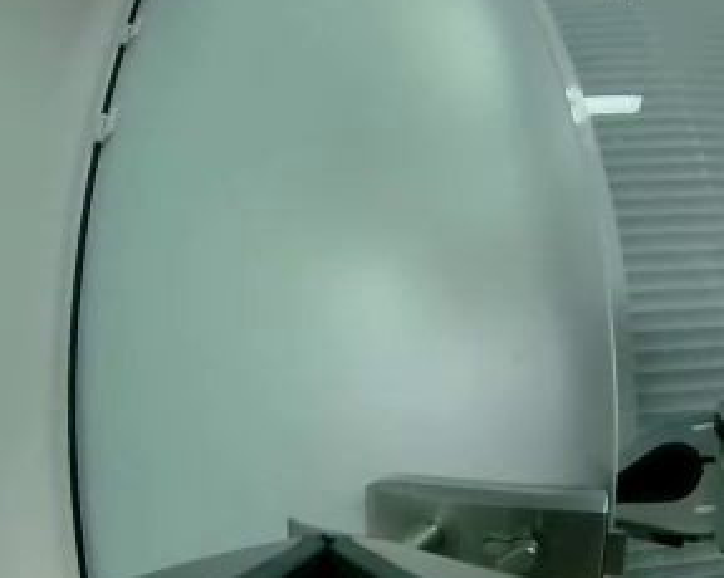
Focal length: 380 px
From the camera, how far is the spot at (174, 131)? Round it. 68 cm
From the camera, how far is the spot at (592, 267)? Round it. 38 cm
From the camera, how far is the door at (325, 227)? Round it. 50 cm
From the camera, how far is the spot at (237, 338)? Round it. 52 cm
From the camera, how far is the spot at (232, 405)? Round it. 49 cm
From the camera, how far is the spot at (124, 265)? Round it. 65 cm
